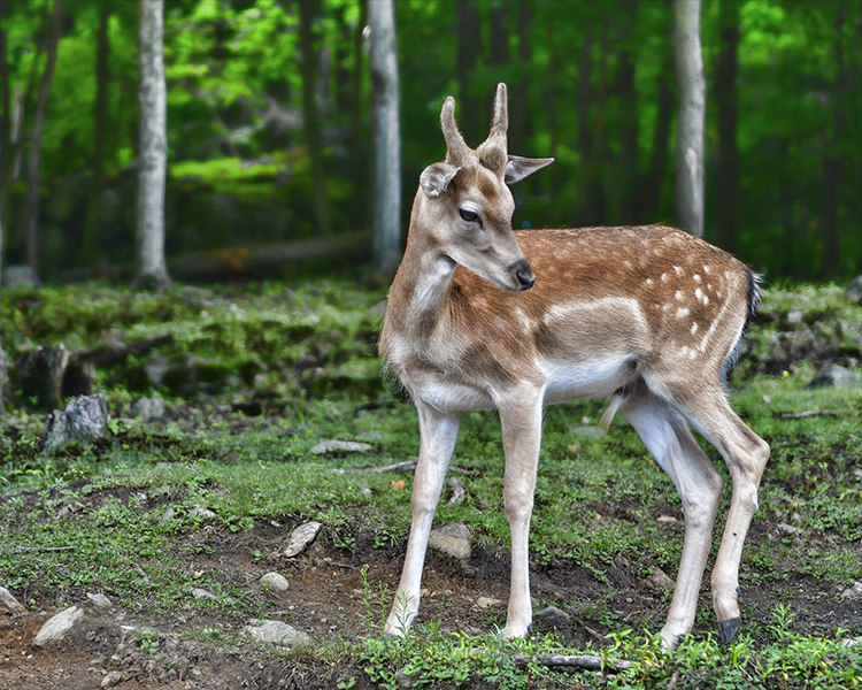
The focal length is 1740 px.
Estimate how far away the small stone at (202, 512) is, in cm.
1029.7
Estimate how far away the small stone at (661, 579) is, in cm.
1019.5
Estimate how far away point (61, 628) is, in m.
8.117
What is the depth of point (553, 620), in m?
8.898
